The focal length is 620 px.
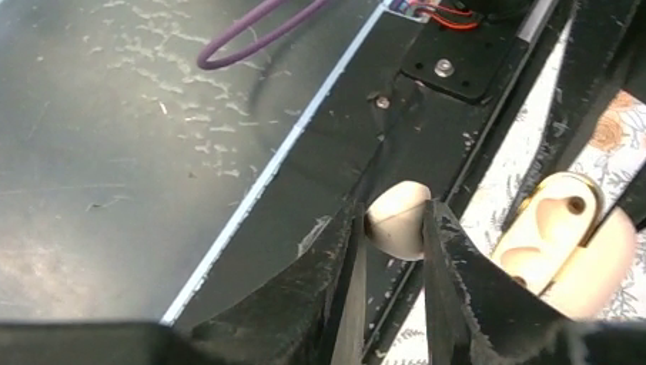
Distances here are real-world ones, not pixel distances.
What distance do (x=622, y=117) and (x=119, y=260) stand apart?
0.377m

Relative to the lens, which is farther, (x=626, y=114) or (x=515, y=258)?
(x=626, y=114)

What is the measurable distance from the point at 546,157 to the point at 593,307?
0.055m

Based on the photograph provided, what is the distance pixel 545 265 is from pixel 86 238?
36.9 cm

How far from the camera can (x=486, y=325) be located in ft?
0.243

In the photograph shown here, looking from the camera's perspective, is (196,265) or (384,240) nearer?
(384,240)

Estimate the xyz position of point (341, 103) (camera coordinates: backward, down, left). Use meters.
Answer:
(-0.477, -0.062, -0.016)

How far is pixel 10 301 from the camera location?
1.539 ft

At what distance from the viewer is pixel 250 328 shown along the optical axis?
0.253 feet

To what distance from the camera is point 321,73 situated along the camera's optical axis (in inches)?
19.47

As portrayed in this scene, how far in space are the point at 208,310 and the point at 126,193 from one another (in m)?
0.119

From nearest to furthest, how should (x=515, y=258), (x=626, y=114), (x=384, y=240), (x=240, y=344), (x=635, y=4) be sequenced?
(x=240, y=344), (x=384, y=240), (x=635, y=4), (x=515, y=258), (x=626, y=114)

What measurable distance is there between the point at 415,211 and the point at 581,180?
0.282 feet

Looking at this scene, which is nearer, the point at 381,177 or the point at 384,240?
the point at 384,240

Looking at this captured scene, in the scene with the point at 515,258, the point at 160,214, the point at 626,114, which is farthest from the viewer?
the point at 160,214

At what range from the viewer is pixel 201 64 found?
1.676ft

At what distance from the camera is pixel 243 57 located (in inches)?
19.39

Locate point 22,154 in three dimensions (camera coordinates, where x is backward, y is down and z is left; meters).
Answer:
(-0.523, -0.023, 0.238)

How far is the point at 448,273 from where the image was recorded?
9.8 centimetres

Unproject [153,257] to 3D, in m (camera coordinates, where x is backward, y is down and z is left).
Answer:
(-0.458, 0.052, 0.118)

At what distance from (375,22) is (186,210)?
212mm

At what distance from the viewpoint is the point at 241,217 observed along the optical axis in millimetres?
457

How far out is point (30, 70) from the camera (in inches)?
22.13
